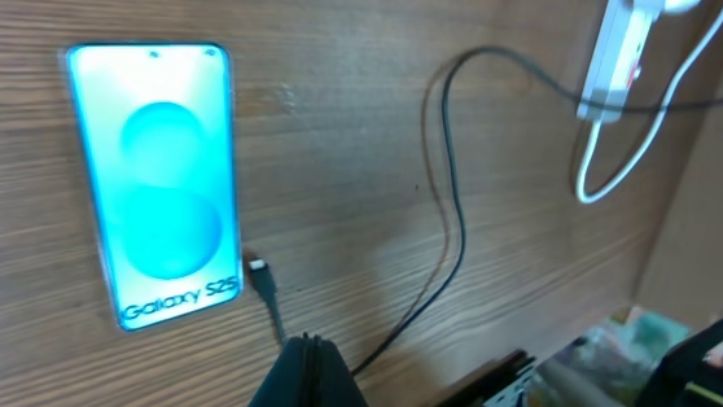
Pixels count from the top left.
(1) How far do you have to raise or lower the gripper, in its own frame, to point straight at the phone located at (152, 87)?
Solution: up: 3.9 centimeters
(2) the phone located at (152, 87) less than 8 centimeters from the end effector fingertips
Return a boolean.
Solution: false
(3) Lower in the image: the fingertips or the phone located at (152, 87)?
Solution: the fingertips
